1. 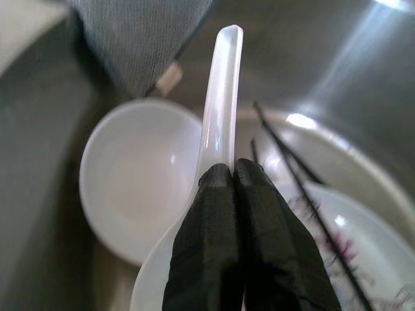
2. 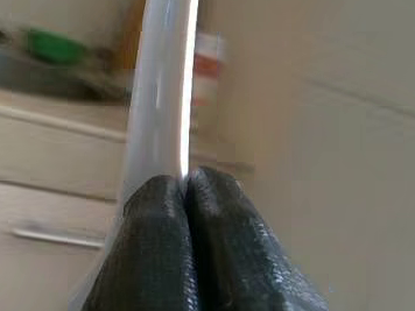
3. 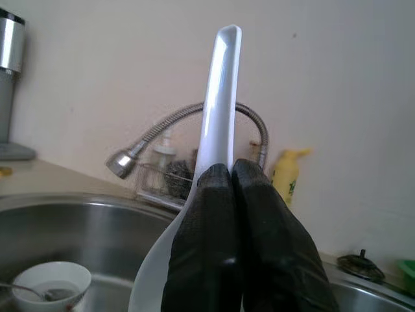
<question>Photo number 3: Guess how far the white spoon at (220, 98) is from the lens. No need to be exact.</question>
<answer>5 inches</answer>
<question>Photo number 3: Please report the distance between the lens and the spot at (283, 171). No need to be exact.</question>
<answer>20 inches</answer>
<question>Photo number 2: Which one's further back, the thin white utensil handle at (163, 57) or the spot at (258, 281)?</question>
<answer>The thin white utensil handle at (163, 57)</answer>
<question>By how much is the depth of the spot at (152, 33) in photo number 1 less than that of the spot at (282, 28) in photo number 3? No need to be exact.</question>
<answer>14 inches</answer>
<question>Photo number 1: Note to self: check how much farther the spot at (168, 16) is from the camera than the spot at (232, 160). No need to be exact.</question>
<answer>4 inches</answer>
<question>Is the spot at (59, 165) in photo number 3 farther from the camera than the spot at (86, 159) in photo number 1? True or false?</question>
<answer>True</answer>
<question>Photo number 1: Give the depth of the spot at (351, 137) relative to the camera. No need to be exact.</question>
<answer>12 inches</answer>
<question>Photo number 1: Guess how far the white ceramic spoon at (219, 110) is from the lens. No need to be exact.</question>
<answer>5 inches</answer>
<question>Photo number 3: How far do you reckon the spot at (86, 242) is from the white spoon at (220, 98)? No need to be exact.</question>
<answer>20 inches</answer>
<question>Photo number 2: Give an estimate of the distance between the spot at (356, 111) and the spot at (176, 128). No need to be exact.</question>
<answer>16 inches</answer>
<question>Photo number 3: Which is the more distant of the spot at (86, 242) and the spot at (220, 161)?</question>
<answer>The spot at (86, 242)</answer>
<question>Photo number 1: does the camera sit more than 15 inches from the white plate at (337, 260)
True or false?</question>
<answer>False</answer>
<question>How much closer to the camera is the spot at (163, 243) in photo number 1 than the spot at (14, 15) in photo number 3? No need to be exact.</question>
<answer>25 inches</answer>
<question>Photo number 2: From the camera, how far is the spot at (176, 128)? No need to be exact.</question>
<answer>4 inches</answer>
